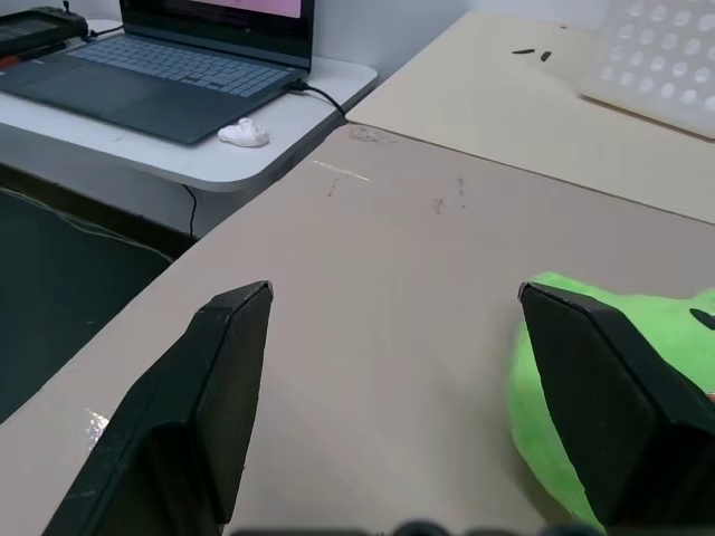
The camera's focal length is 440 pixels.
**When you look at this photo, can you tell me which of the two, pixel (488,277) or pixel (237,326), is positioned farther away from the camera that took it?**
pixel (488,277)

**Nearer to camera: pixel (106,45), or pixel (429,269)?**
pixel (429,269)

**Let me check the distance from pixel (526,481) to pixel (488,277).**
9.2 cm

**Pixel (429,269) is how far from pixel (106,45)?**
64.6 cm

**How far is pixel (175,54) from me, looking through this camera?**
59.3 cm

